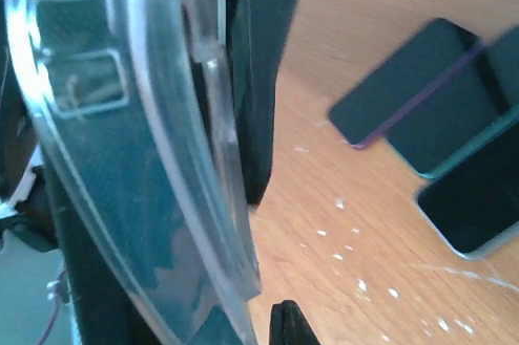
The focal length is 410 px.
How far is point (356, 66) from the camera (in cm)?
44.7
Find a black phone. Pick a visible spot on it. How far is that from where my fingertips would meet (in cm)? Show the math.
Where the fingertips would meet: pixel (256, 316), depth: about 9.6 cm
Black phone: pixel (442, 46), depth: about 37.8 cm
Forward = object depth - fingertip depth = 37.8 - 9.6 = 28.2 cm
Right of the fingertips: about 17.7 cm
Down from the fingertips: about -15.3 cm
Total distance = sqrt(forward^2 + right^2 + down^2) = sqrt(28.2^2 + 17.7^2 + (-15.3)^2) = 36.6 cm
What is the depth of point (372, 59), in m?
0.438
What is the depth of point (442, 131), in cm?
33.8
